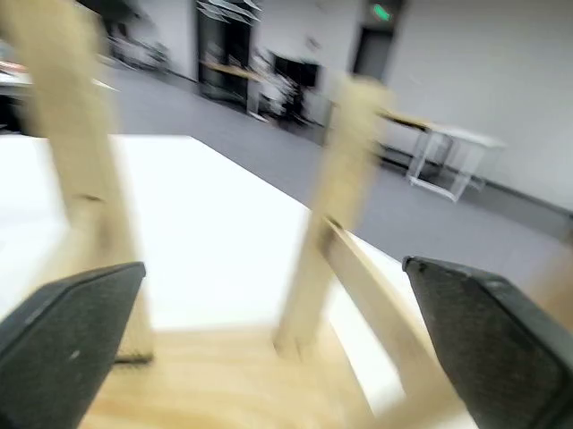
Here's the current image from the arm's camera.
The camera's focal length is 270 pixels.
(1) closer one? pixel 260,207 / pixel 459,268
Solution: Pixel 459,268
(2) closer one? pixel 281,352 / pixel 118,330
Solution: Pixel 118,330
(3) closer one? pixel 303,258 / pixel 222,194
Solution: Pixel 303,258
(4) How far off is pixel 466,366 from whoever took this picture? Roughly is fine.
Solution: 0.07 m
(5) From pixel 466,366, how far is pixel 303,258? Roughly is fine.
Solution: 0.15 m
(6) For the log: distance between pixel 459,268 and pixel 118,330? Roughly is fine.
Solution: 0.10 m
